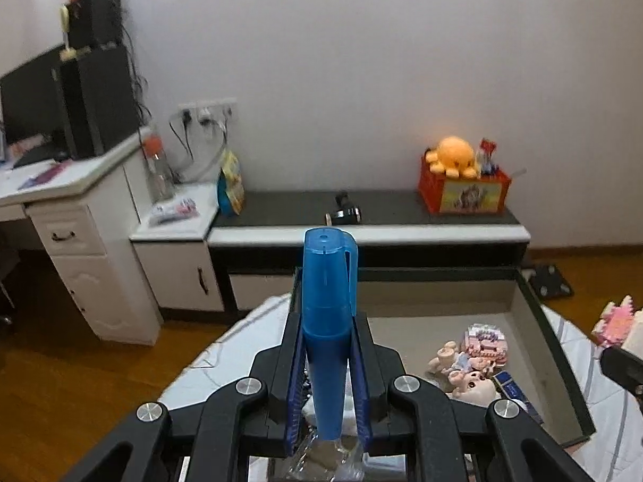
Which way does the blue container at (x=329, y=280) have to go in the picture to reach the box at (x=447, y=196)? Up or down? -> up
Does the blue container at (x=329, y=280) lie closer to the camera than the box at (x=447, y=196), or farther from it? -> closer
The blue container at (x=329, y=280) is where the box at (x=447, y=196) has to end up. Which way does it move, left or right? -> left
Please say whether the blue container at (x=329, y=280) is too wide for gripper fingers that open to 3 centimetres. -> nope
